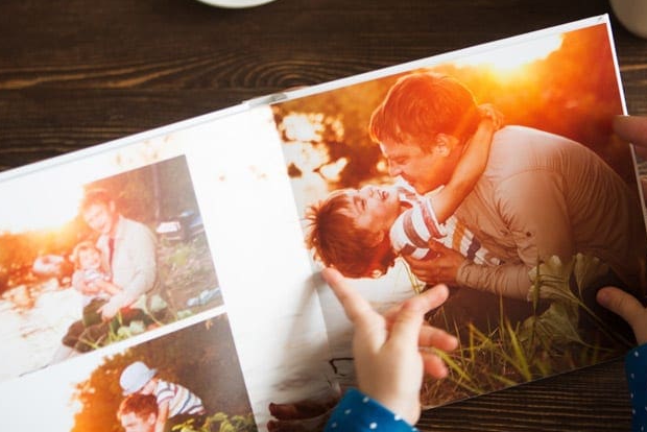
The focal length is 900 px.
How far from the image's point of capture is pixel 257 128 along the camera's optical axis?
2.02ft

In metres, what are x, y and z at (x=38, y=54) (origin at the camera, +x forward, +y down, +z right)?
(0.75, -0.13, -0.23)

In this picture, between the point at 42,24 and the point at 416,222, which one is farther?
the point at 42,24

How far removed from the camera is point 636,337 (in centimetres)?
64

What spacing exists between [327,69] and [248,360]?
25 centimetres

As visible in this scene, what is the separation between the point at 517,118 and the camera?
0.63 metres

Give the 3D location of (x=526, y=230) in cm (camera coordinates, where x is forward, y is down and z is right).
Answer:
(63, 1, 14)

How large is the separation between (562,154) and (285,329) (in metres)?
0.23

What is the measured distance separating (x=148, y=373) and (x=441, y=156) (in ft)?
0.82

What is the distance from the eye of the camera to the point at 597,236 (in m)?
0.63

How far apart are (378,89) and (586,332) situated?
0.23 meters

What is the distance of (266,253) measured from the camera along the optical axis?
62 centimetres

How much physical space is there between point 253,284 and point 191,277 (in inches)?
1.6

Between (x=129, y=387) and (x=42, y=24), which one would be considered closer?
(x=129, y=387)

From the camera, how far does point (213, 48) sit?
74 cm

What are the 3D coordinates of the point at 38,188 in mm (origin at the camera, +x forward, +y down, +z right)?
(597, -18, -186)

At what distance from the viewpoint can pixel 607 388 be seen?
2.13 ft

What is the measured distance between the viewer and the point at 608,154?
2.08 feet

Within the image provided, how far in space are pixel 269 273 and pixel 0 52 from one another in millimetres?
317

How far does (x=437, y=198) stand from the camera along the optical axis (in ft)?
2.06
